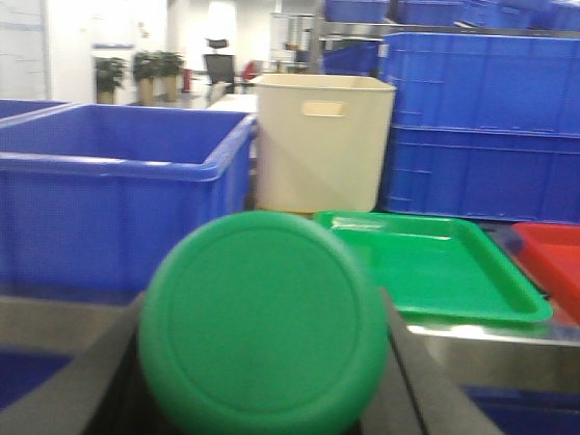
A string stretched from the spot at pixel [353, 279] to the spot at pixel [166, 208] would measure 0.489 m.
A string stretched from the spot at pixel [404, 345] to the spot at pixel [270, 371] would measure 0.033 m.
A string stretched from the spot at pixel [547, 117] to the spot at pixel [339, 187] would measure 0.362 m.
